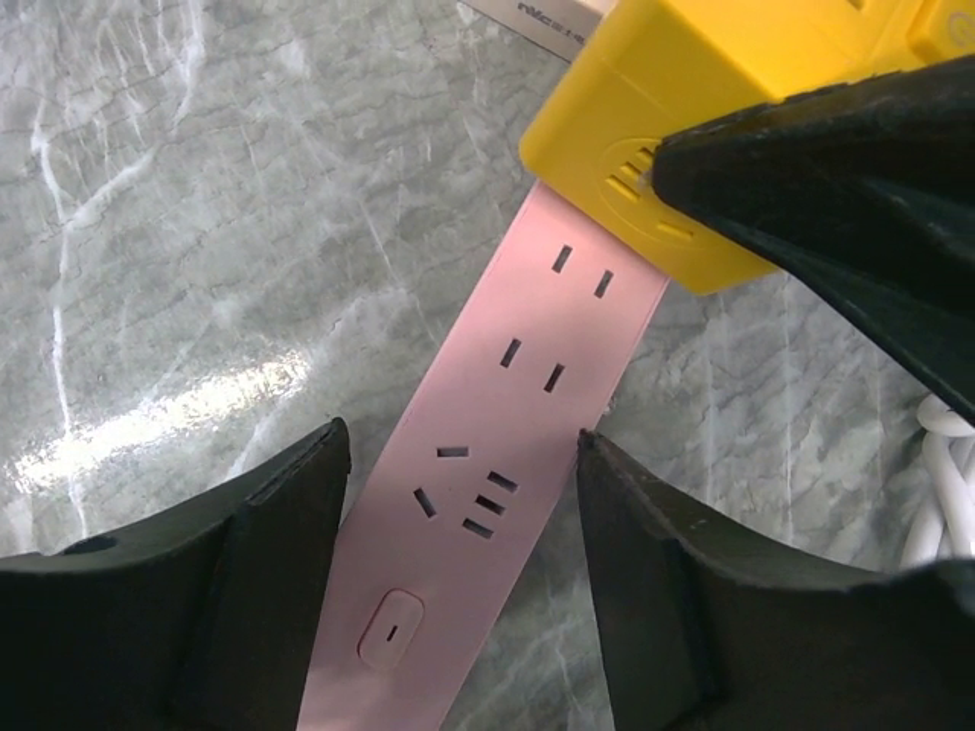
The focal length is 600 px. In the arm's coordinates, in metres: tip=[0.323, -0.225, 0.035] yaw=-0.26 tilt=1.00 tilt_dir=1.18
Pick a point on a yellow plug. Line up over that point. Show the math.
Yellow plug: pixel (664, 67)
Where the gripper would land: (461, 440)
Error right in the picture ~ 0.018 m
Error up in the picture ~ 0.057 m
Picture right, in the arm's axes = (cos(yaw), sin(yaw)) = (cos(-0.26), sin(-0.26)) = (0.966, -0.257)
Picture up, in the arm's axes = (-sin(yaw), cos(yaw)) = (0.257, 0.966)
Move = error right * picture right + error up * picture up = 0.018 * (0.966, -0.257) + 0.057 * (0.257, 0.966) = (0.032, 0.050) m
Goal = tip + move = (0.323, -0.225) + (0.032, 0.050) = (0.355, -0.175) m
Length of the move = sqrt(0.032**2 + 0.050**2) = 0.059 m
Lined up before moving (within 0.02 m)? 0.059 >= 0.02, so no
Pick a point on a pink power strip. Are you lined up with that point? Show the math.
Pink power strip: pixel (445, 524)
Where the gripper would land: (461, 440)
Error right in the picture ~ -0.005 m
Error up in the picture ~ -0.020 m
Picture right, in the arm's axes = (cos(yaw), sin(yaw)) = (cos(-0.26), sin(-0.26)) = (0.966, -0.257)
Picture up, in the arm's axes = (-sin(yaw), cos(yaw)) = (0.257, 0.966)
Move = error right * picture right + error up * picture up = -0.005 * (0.966, -0.257) + (-0.020) * (0.257, 0.966) = (-0.010, -0.018) m
Goal = tip + move = (0.323, -0.225) + (-0.010, -0.018) = (0.313, -0.243) m
Length of the move = sqrt((-0.010)**2 + (-0.018)**2) = 0.021 m
Lined up (within 0.02 m)? 0.021 >= 0.02, so no
